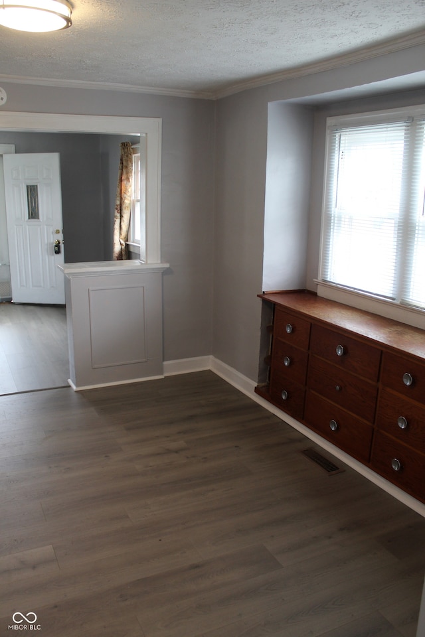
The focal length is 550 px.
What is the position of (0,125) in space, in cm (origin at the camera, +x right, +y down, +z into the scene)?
(-155, -141, 399)

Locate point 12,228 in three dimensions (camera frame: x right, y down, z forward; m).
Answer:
(-2.62, -1.18, 7.16)

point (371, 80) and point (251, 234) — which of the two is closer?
point (371, 80)

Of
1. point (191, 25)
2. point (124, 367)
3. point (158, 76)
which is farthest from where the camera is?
point (124, 367)

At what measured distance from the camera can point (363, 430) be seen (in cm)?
327

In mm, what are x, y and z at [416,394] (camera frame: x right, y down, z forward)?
(1059, 396, 2840)

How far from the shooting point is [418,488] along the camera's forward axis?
9.53 feet

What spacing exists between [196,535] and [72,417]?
1651mm

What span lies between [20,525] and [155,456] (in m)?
0.96

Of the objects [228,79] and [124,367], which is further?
[124,367]

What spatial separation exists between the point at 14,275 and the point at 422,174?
5673mm

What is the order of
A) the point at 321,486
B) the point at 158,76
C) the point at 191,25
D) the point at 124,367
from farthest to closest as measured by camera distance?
the point at 124,367 > the point at 158,76 > the point at 321,486 > the point at 191,25

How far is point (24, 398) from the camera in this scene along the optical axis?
4.36 metres

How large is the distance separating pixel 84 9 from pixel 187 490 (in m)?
2.49

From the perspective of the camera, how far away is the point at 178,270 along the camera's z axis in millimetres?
4820

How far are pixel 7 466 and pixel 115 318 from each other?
164cm

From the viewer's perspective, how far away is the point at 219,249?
189 inches

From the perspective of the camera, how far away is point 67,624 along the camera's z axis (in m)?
2.17

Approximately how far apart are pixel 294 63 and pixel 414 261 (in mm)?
1436

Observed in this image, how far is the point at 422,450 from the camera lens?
2.83m

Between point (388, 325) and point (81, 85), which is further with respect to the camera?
point (81, 85)

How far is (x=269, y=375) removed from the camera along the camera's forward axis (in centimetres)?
427

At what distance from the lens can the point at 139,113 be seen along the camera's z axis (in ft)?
14.4
